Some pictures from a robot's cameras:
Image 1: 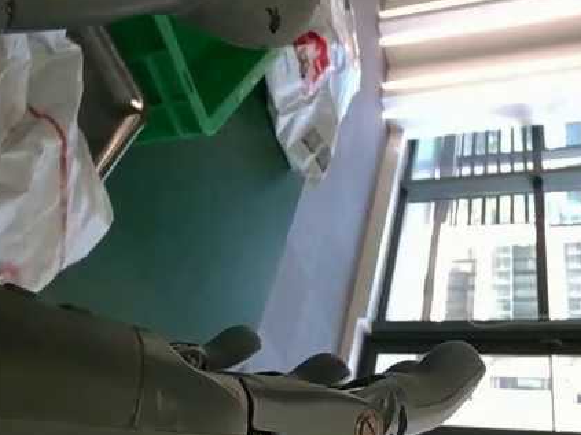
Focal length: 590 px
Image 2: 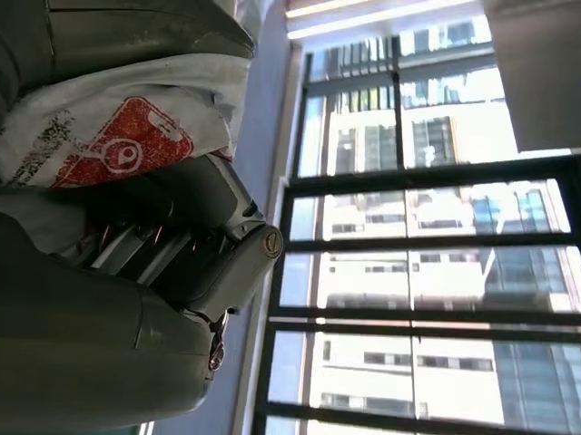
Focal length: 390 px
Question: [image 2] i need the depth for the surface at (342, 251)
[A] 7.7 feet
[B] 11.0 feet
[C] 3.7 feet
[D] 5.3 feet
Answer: [A] 7.7 feet

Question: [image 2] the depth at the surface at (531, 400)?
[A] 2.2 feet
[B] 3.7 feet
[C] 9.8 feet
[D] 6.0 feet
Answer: [D] 6.0 feet

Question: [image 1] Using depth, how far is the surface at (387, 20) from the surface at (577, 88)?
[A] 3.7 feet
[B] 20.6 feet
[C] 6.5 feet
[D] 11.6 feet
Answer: [A] 3.7 feet

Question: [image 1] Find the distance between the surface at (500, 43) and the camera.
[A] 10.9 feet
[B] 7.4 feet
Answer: [A] 10.9 feet

